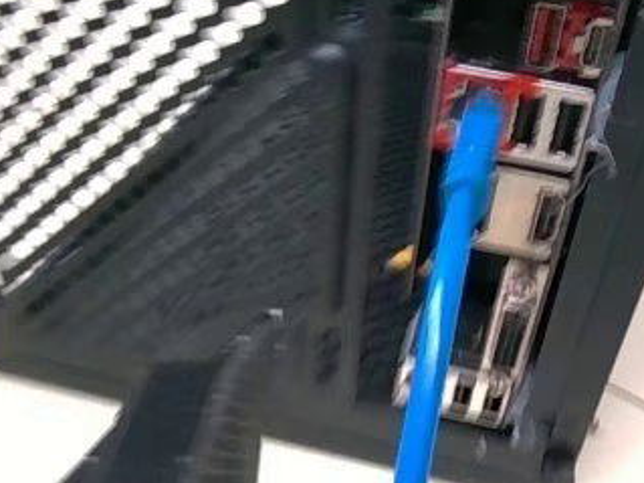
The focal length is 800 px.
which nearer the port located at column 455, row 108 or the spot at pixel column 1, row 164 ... port located at column 455, row 108
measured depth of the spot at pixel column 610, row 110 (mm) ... 156
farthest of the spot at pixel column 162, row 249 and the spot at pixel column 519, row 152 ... spot at pixel column 162, row 249
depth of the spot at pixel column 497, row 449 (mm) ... 222
